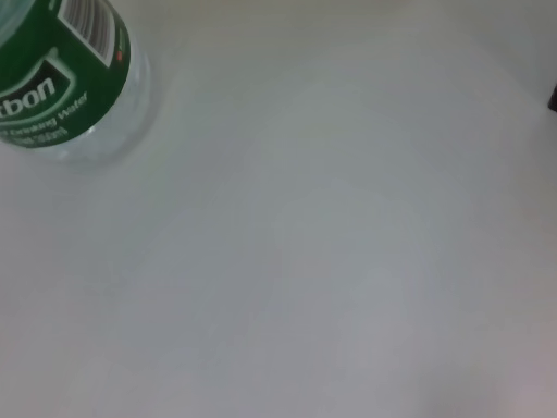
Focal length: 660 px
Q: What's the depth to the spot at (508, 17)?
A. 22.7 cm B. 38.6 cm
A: A
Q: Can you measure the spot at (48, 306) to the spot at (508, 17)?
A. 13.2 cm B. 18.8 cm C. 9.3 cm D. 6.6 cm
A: B
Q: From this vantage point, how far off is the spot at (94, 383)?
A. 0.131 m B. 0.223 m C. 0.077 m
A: B
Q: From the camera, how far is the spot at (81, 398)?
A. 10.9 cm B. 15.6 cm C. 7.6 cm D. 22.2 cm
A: D
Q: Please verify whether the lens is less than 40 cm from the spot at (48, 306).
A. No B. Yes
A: B
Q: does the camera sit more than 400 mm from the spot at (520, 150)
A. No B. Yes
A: A
